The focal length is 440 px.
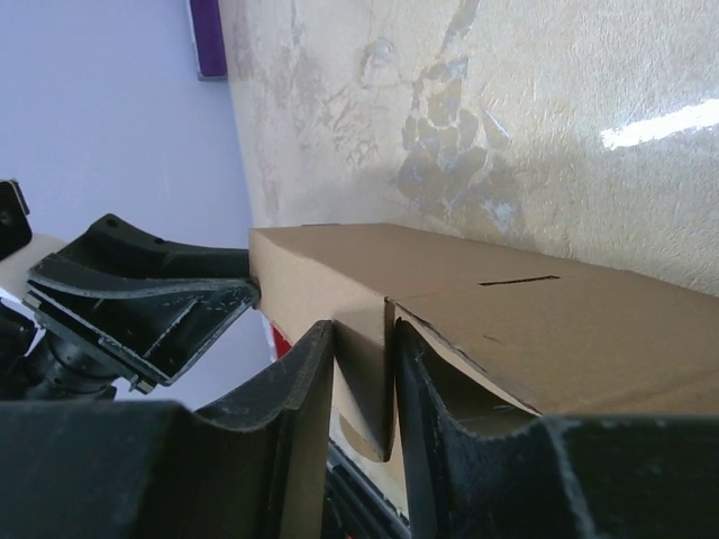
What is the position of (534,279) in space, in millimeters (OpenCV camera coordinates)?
(52, 1, 139)

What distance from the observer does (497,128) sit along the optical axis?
0.188 metres

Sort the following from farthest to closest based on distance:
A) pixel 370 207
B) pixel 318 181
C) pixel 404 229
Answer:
1. pixel 318 181
2. pixel 370 207
3. pixel 404 229

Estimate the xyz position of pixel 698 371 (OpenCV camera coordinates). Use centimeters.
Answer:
(6.5, 1.9, 8.6)

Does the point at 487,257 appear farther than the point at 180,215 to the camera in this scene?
No

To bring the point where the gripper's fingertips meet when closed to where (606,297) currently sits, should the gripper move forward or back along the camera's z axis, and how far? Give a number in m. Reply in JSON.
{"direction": "back", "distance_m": 0.026}

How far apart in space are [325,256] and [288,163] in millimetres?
332

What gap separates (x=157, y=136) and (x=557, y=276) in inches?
27.52

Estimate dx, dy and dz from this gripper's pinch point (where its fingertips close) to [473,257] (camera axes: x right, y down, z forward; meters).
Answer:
(0.042, -0.025, 0.021)

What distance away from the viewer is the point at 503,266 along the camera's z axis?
156 mm

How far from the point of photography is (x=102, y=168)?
2.147 feet

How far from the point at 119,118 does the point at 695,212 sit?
745mm

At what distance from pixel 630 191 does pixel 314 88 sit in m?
0.294

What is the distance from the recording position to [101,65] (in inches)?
25.45

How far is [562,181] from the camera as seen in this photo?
0.164 meters

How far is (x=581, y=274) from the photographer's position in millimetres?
145

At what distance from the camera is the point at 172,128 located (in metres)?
0.688

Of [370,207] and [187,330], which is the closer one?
[187,330]

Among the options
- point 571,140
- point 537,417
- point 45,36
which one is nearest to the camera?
point 537,417

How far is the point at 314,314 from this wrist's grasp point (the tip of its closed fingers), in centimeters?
2.7

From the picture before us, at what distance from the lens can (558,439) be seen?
0.032m

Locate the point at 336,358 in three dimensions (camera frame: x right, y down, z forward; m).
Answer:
(-0.011, 0.028, 0.149)

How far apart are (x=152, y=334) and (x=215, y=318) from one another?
0.038 metres

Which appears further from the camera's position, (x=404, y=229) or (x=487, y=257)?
(x=404, y=229)

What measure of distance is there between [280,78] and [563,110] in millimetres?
358

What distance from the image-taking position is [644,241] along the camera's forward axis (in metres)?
0.140

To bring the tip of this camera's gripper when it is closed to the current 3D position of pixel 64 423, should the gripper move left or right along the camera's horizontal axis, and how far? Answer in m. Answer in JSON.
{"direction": "left", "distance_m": 0.021}
